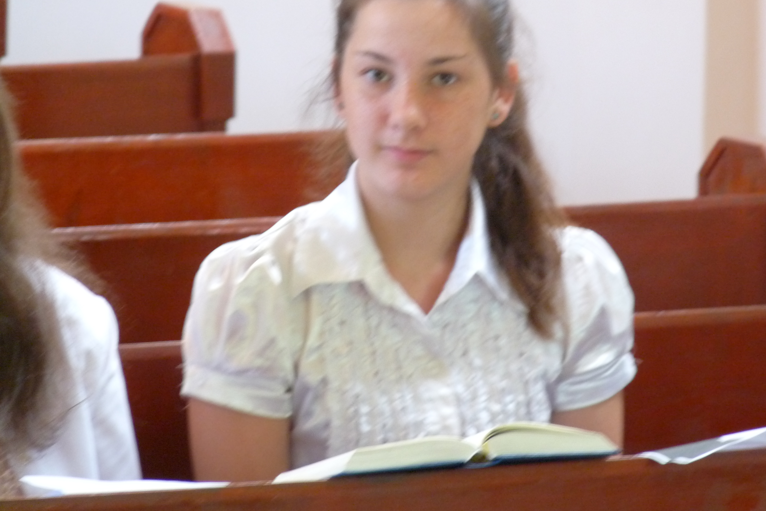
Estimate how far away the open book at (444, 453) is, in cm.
631.0
